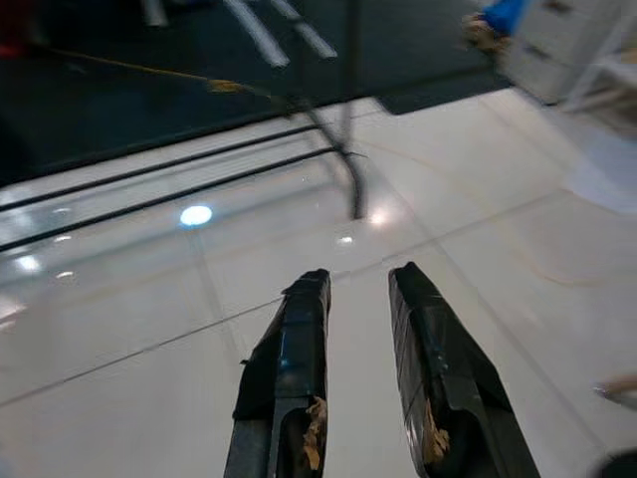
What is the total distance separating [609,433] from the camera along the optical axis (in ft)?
2.451

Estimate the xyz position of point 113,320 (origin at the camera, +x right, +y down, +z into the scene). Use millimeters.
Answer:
(-425, 181, 830)

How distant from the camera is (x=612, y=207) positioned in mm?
1092

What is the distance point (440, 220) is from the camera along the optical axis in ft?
3.386

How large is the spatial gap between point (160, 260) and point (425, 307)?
924 mm

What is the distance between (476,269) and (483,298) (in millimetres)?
76

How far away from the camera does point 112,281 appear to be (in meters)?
0.881

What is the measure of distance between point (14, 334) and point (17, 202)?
309 mm

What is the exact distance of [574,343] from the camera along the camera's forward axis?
843mm

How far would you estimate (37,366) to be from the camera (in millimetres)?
776

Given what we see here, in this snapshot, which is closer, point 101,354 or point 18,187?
point 101,354

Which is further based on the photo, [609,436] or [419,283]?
[609,436]

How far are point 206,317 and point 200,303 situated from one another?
3.6cm

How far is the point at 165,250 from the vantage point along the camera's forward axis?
936 millimetres

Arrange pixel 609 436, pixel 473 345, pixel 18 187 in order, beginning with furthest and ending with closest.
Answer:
pixel 18 187, pixel 609 436, pixel 473 345

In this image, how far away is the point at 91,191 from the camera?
1038 mm

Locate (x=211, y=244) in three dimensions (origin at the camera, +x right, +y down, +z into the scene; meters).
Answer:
(-0.254, 0.028, 0.952)

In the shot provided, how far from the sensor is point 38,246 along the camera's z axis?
92.4 cm

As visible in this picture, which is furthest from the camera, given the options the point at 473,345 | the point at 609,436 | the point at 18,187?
the point at 18,187

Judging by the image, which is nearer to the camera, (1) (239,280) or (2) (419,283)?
(2) (419,283)

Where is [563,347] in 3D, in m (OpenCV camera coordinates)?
(0.511, 0.239, 0.836)

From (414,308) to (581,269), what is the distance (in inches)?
42.01

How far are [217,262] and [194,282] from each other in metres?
0.068
